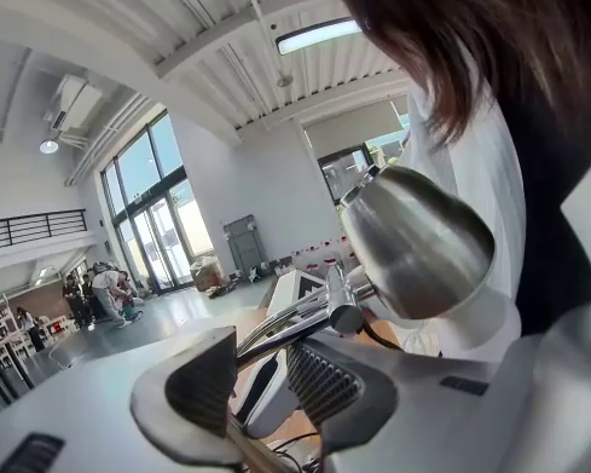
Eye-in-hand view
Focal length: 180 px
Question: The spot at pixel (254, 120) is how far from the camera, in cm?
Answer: 297 centimetres

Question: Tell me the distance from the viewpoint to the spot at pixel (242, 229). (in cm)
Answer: 339 centimetres

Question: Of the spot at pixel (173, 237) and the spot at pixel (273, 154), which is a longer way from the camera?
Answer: The spot at pixel (173, 237)

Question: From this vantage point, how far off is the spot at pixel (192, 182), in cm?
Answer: 338 centimetres

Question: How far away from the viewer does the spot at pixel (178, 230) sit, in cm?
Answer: 392 centimetres

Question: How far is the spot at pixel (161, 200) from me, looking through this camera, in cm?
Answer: 386 centimetres

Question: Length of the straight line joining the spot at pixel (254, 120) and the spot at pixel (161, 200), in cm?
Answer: 310 centimetres

